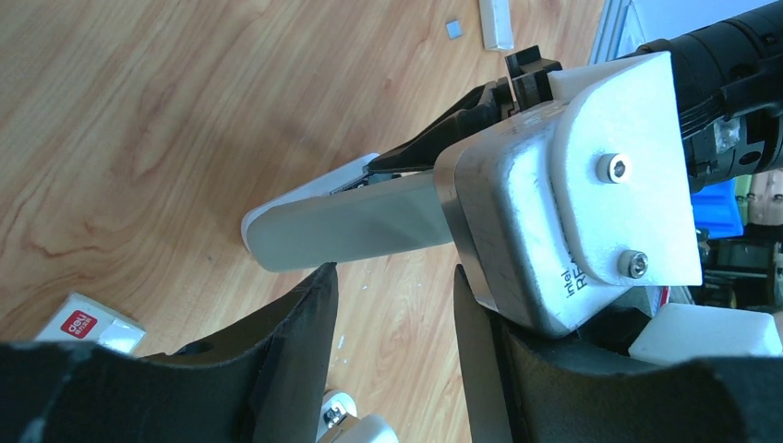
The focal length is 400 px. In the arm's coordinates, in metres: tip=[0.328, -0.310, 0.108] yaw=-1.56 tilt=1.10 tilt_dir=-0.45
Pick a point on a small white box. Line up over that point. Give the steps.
Small white box: at (85, 320)
Going straight down, the gripper lands at: (394, 272)
Error right in the image ~ -0.086 m
Error up in the image ~ -0.020 m
Image right, in the arm's axes = (cos(yaw), sin(yaw)) = (cos(-1.56), sin(-1.56)) = (0.011, -1.000)
Image up, in the arm's axes = (-sin(yaw), cos(yaw)) = (1.000, 0.011)
Move = error right * image right + error up * image up = -0.086 * (0.011, -1.000) + (-0.020) * (1.000, 0.011) = (-0.021, 0.086) m
Goal = tip + move = (0.328, -0.310) + (-0.021, 0.086) = (0.307, -0.224) m
Length of the move = sqrt((-0.021)**2 + 0.086**2) = 0.089 m
Already lined up (within 0.02 m)? 0.089 >= 0.02, so no
